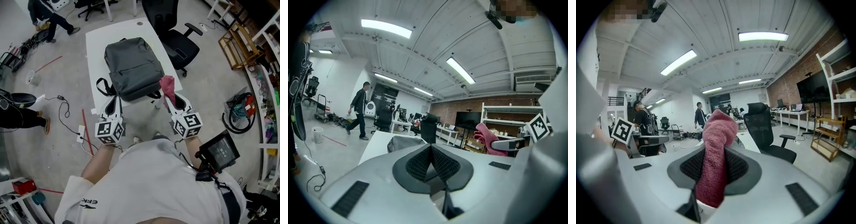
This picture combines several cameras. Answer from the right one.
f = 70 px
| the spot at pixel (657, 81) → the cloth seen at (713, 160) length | 3.78 meters |
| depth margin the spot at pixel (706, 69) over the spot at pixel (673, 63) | 1.18 meters |
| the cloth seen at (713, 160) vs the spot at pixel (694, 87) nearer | the cloth seen at (713, 160) |
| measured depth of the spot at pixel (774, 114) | 3.39 meters |
